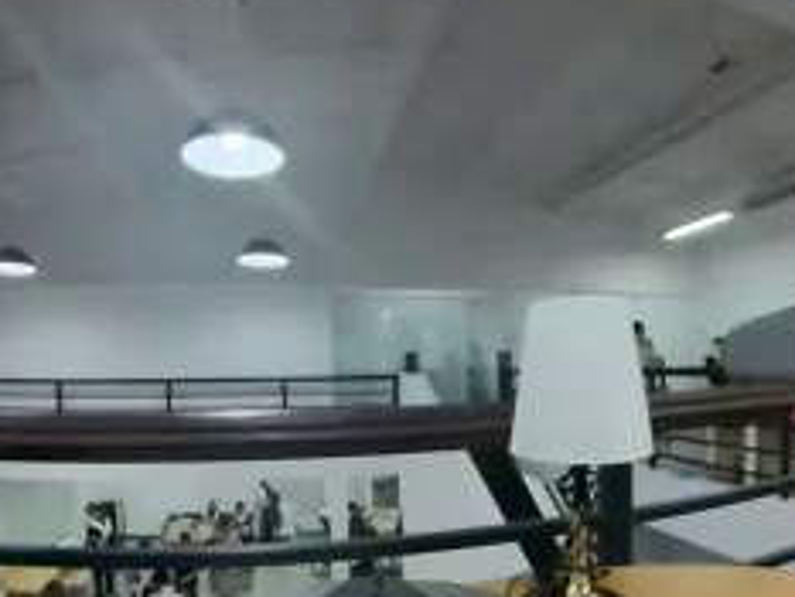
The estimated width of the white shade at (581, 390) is 13.1 cm.
